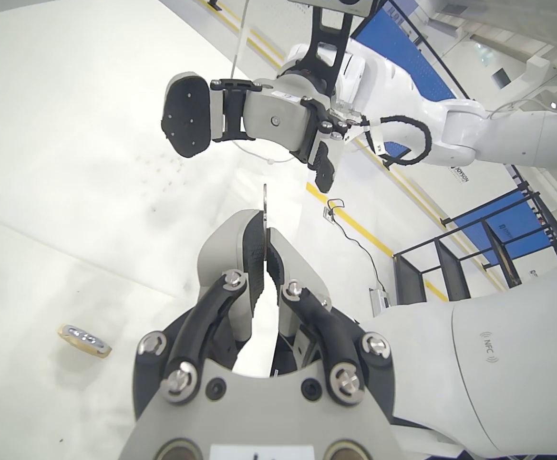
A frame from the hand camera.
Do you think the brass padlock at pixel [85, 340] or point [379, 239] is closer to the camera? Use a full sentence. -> Of the brass padlock at pixel [85, 340] and point [379, 239], the shallower in depth is the brass padlock at pixel [85, 340].
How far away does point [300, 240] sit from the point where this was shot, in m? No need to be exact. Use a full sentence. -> From the viewpoint of this photo, point [300, 240] is 1.6 m away.
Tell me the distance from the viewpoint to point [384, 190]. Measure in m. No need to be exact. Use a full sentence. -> Measured from the camera, point [384, 190] is 2.9 m away.
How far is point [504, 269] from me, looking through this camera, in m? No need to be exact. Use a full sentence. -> The estimated depth of point [504, 269] from the camera is 1.4 m.
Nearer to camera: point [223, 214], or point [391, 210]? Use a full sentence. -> Between point [223, 214] and point [391, 210], the one more in the foreground is point [223, 214].
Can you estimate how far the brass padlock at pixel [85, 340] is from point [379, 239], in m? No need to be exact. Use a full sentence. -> Between point [379, 239] and the brass padlock at pixel [85, 340], the distance is 2.4 m.
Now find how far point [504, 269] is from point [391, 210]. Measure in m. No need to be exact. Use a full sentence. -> The distance of point [391, 210] from point [504, 269] is about 1.4 m.
